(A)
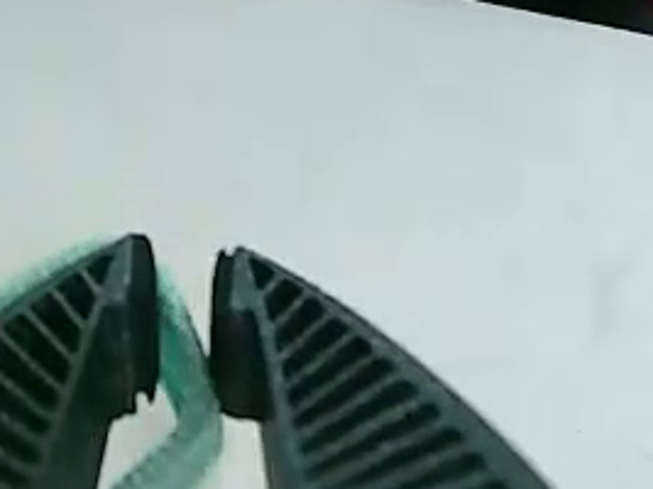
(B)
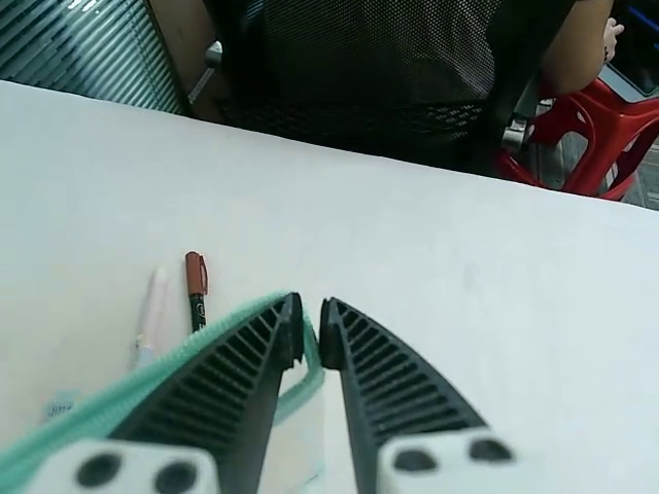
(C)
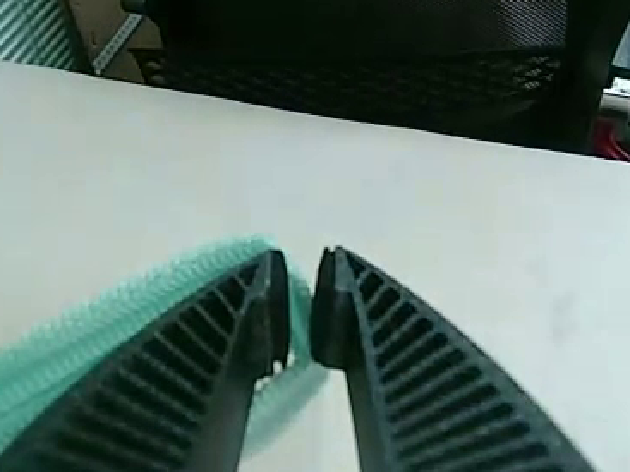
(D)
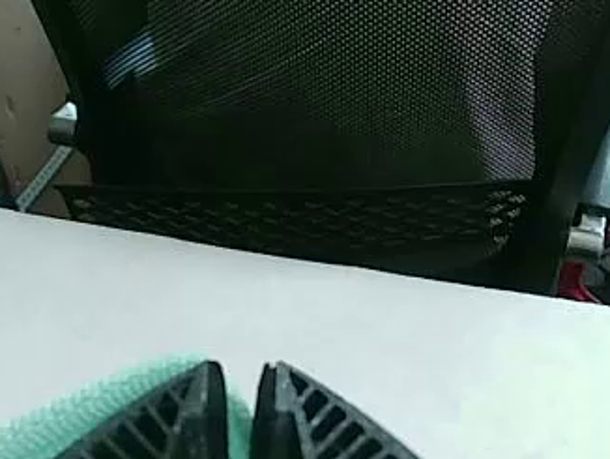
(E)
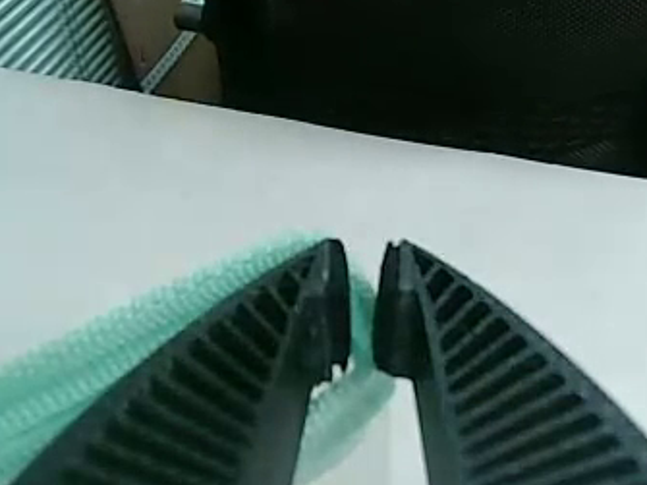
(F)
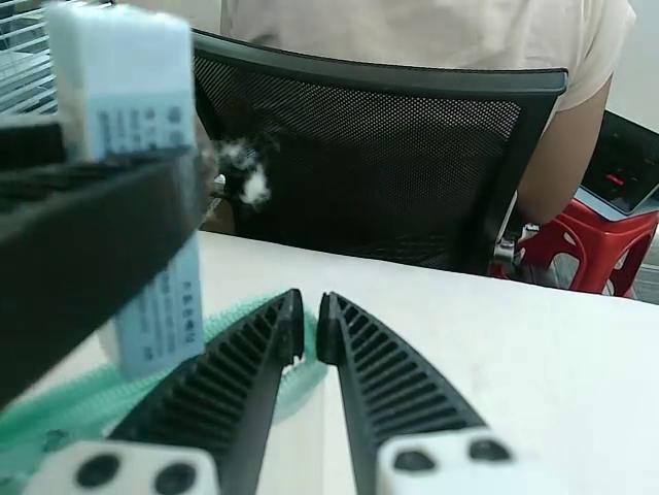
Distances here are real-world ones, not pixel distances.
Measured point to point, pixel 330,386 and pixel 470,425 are 25.3 centimeters apart.
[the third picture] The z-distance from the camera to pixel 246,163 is 41.3 centimeters.
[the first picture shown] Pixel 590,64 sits 45.1 centimeters from the camera.
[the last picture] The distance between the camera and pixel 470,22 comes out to 45.1 centimeters.
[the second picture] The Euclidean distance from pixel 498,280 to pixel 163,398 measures 36.6 centimeters.
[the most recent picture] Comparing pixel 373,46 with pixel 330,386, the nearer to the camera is pixel 330,386.
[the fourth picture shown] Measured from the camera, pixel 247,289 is 40.7 centimeters away.
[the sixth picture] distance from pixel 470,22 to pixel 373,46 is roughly 9.6 centimeters
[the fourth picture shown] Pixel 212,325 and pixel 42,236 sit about 10.7 centimeters from each other.
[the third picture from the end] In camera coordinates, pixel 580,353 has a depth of 38.3 centimeters.
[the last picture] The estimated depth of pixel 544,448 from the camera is 29.8 centimeters.
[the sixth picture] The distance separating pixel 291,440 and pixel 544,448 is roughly 16.3 centimeters.
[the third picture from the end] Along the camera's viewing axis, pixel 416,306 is 40.0 centimeters out.
